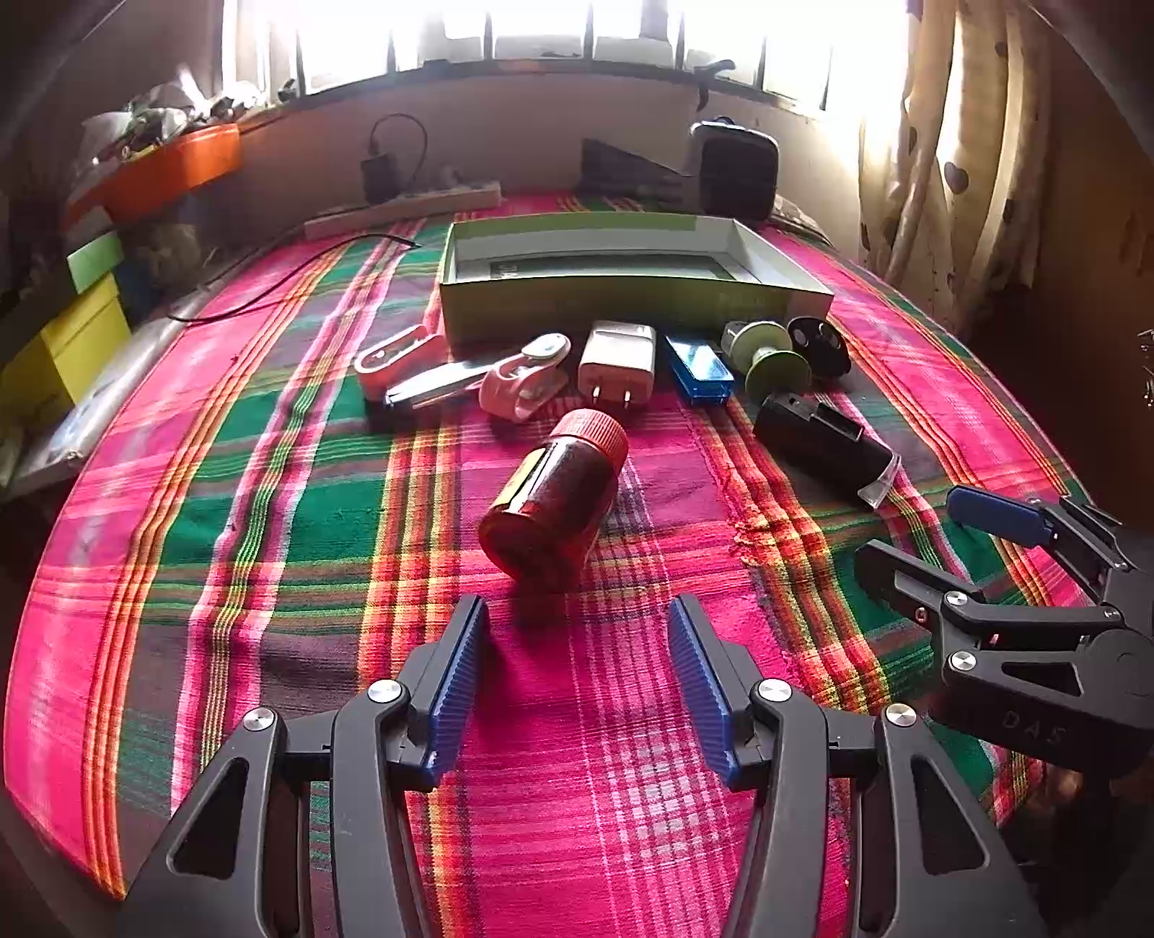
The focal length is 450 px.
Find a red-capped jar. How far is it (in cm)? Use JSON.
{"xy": [552, 495], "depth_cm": 12.1}
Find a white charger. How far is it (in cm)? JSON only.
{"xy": [617, 361], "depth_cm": 18.6}
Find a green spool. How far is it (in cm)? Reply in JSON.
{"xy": [769, 354], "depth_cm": 18.0}
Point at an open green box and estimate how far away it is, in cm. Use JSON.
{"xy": [628, 278], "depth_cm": 21.3}
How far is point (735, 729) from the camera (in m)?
0.067
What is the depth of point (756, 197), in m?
0.410
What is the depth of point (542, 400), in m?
0.191
